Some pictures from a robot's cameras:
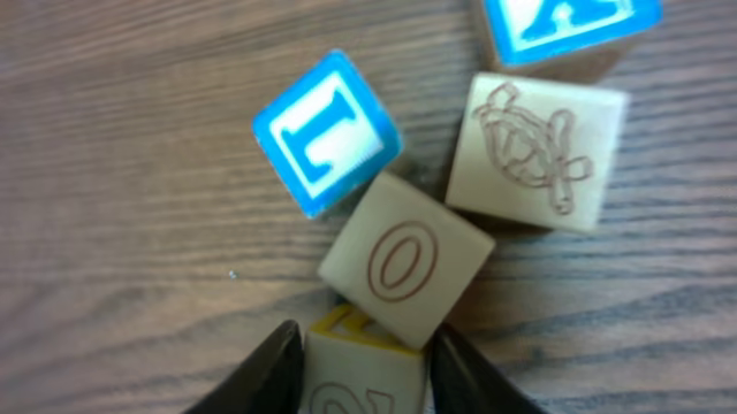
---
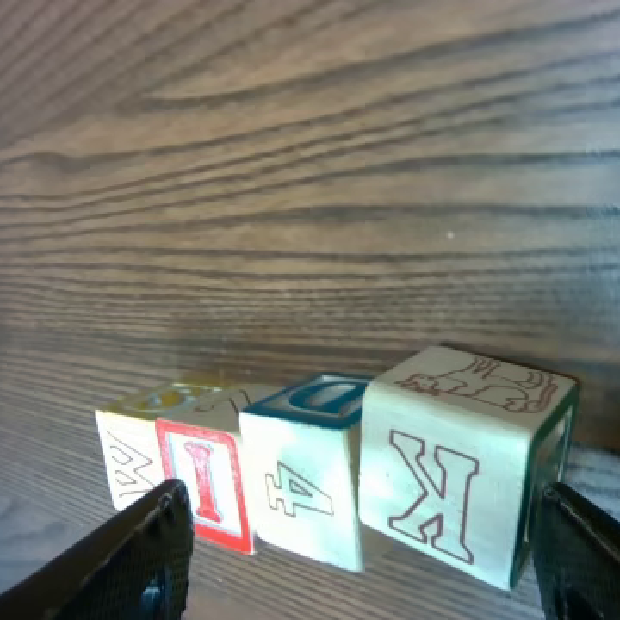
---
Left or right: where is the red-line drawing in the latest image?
Right
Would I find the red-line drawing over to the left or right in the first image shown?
Right
